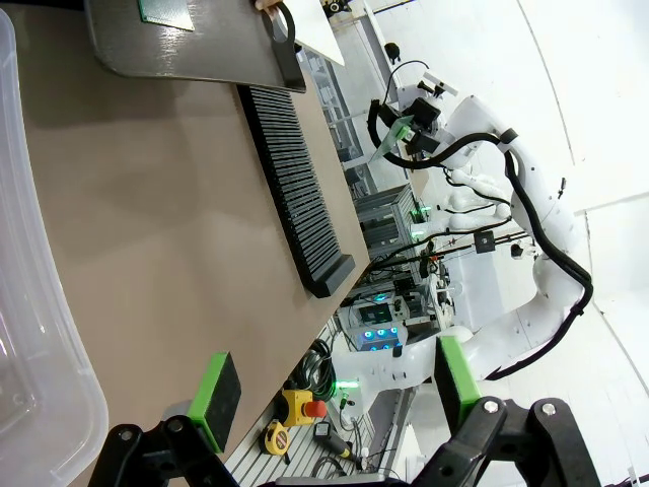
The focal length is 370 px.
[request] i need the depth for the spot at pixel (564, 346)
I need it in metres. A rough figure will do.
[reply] 3.2 meters
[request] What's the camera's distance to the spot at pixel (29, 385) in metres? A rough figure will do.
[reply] 0.2 meters
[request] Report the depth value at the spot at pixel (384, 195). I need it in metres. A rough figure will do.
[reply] 2.9 meters
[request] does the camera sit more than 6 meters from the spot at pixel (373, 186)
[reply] No
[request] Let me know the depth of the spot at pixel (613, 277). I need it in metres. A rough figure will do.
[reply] 3.4 meters
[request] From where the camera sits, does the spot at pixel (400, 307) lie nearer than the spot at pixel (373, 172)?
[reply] Yes
